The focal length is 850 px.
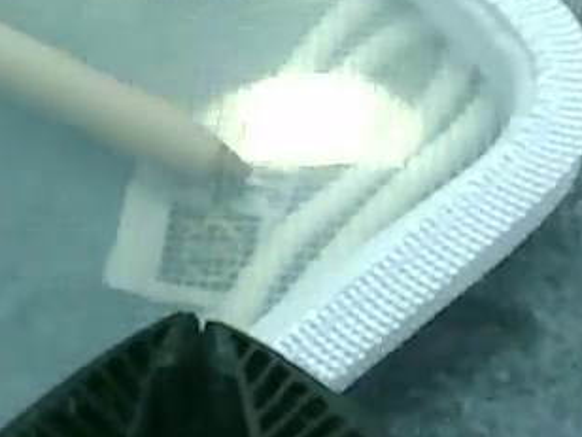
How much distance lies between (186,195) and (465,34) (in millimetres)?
55

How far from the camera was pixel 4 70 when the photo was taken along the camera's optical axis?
0.147m

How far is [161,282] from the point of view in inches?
5.54

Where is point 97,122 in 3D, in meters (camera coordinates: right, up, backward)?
(-0.033, 0.017, -0.145)

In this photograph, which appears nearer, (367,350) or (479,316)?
(367,350)

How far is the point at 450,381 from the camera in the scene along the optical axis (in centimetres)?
14.6

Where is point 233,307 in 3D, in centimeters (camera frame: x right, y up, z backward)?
(-0.9, -1.4, -13.8)

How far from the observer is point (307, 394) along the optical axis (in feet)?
0.352

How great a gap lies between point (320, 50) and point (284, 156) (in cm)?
2.0

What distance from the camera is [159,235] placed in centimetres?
14.3

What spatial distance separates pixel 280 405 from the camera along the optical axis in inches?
4.20

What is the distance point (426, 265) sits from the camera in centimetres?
12.9

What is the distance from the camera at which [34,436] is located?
3.85 inches

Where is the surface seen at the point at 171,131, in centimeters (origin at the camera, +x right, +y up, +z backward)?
(-2.1, 1.5, -14.5)

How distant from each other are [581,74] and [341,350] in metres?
0.058

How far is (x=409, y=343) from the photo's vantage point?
0.481ft

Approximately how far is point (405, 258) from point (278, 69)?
0.041 m

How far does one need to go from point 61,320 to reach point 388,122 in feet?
0.209

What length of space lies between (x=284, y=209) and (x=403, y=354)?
0.032m

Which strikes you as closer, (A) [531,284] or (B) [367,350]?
(B) [367,350]
